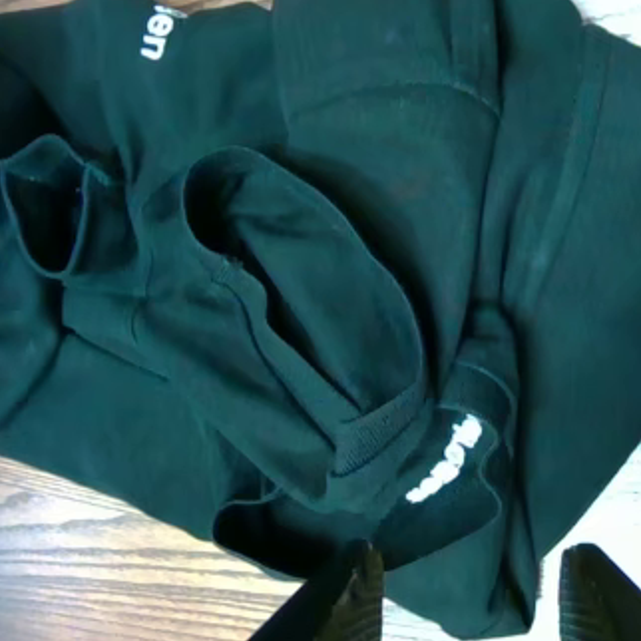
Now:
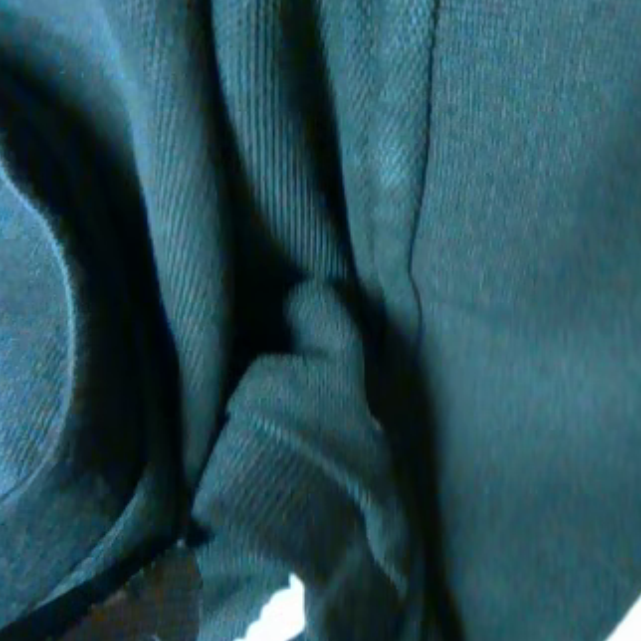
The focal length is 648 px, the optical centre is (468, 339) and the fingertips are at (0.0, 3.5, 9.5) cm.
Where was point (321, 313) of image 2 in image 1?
[496, 320]
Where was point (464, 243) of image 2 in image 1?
[565, 294]
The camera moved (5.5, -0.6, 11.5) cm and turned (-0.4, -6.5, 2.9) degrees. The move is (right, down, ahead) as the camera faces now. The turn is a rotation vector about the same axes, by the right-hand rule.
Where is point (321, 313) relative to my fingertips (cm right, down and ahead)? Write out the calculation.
Same point in image 1: (496, 320)
Lens distortion: small
Without the rotation = (496, 320) rotated by (0.4, 6.5, -2.9) degrees = (569, 312)
Parallax in x = 569 − 321 = 248 px
Pixels from centre = 569 − 468 = 101 px
Depth = (focal length × move right − pixels from centre × move ahead) / parallax = (648 × 5.5 − 101 × 11.5) / 248 = (3564 − 1161.5) / 248 = 2402.5 / 248 = 9.7 cm
Right of the camera = (x − centre x) × depth / focal length = (321 − 468) × 9.7 / 648 = -2.2 cm
Down from the camera = (y − centre y) × depth / focal length = (313 − 339) × 9.7 / 648 = -0.4 cm
Offset = (right, down, depth) − fingertips = (-2.2, -0.4, 9.7) − (0.0, 3.5, 9.5) = (-2.2, -3.9, 0.2) cm
Between the fingers? no
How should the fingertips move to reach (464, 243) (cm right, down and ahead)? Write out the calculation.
Same point in image 1: (565, 294)
Lens distortion: small
Without the rotation = (565, 294) rotated by (0.4, 6.5, -2.9) degrees = (639, 281)
Parallax in x = 639 − 464 = 175 px
Pixels from centre = 639 − 468 = 171 px
Depth = (focal length × move right − pixels from centre × move ahead) / parallax = (648 × 5.5 − 171 × 11.5) / 175 = (3564 − 1966.5) / 175 = 1597.5 / 175 = 9.1 cm
Right of the camera = (x − centre x) × depth / focal length = (464 − 468) × 9.1 / 648 = -0.1 cm
Down from the camera = (y − centre y) × depth / focal length = (243 − 339) × 9.1 / 648 = -1.3 cm
Offset = (right, down, depth) − fingertips = (-0.1, -1.3, 9.1) − (0.0, 3.5, 9.5) = (-0.1, -4.8, -0.4) cm
Between the fingers? no
